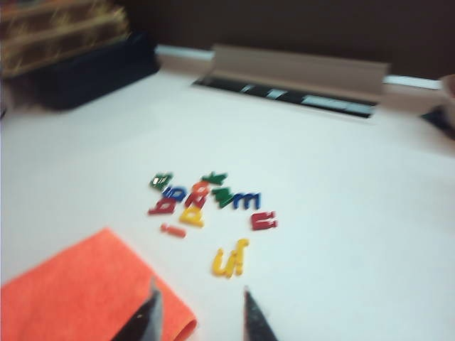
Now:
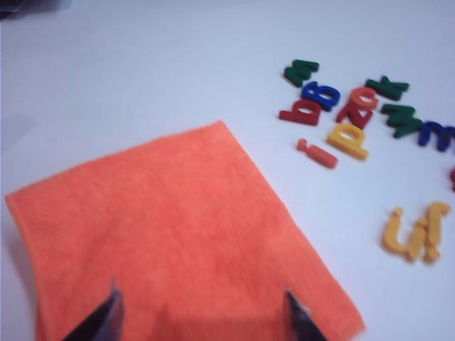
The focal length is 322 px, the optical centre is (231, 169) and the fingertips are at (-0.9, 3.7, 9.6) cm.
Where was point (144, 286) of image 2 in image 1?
[60, 339]
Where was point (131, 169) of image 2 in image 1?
[44, 275]
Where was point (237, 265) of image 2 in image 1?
[121, 311]
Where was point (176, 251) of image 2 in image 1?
[81, 315]
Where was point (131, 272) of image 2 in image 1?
[51, 334]
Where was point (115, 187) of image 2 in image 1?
[35, 289]
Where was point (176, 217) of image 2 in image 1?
[79, 296]
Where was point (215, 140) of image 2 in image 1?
[102, 241]
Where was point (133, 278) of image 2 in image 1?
[52, 337]
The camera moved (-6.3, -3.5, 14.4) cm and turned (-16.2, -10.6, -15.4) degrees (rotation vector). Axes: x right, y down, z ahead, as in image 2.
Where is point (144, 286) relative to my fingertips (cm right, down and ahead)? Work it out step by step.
Match in image 1: (60, 339)
Lens distortion: small
With the camera's turn undone = (60, 339) rotated by (16.2, 10.6, 15.4) degrees = (119, 193)
Parallax in y = 193 − 286 = -93 px
Pixels from centre = 193 − 169 = 24 px
Depth = (focal length × move down − pixels from centre × move ahead) ÷ parallax = (322 × (-3.5) − 24 × 14.4) ÷ (-93) = (-1127 − 345.6) ÷ (-93) = -1472.6 ÷ (-93) = 15.8 cm
Right of the camera = (x − centre x) × depth ÷ focal length = (144 − 231) × 15.8 ÷ 322 = -4.3 cm
Down from the camera = (y − centre y) × depth ÷ focal length = (286 − 169) × 15.8 ÷ 322 = 5.7 cm
From the fingertips = (right, down, depth) − fingertips = (-4.3, 5.7, 15.8) − (-0.9, 3.7, 9.6) = (-3.4, 2.0, 6.2) cm
Between the fingers? no
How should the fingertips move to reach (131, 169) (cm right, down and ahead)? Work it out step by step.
Match in image 1: (44, 275)
Lens distortion: small
With the camera's turn undone = (44, 275) rotated by (16.2, 10.6, 15.4) degrees = (113, 137)
Parallax in y = 137 − 169 = -32 px
Pixels from centre = 137 − 169 = -32 px
Depth = (focal length × move down − pixels from centre × move ahead) ÷ parallax = (322 × (-3.5) − (-32) × 14.4) ÷ (-32) = (-1127 − (-460.8)) ÷ (-32) = -666.2 ÷ (-32) = 20.8 cm
Right of the camera = (x − centre x) × depth ÷ focal length = (131 − 231) × 20.8 ÷ 322 = -6.5 cm
Down from the camera = (y − centre y) × depth ÷ focal length = (169 − 169) × 20.8 ÷ 322 = 0.0 cm
From the fingertips = (right, down, depth) − fingertips = (-6.5, 0.0, 20.8) − (-0.9, 3.7, 9.6) = (-5.6, -3.7, 11.2) cm
Between the fingers? no
